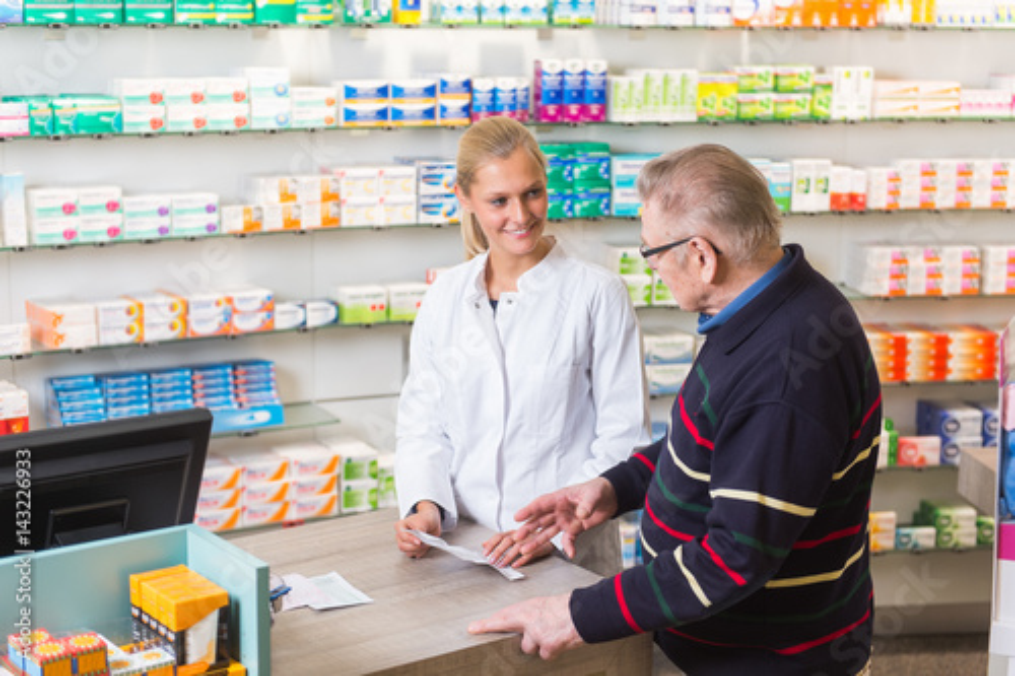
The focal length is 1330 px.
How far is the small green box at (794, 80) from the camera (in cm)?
508.6
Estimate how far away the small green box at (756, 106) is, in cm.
506.2
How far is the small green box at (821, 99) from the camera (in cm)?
512.1
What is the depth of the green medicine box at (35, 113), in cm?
415.2
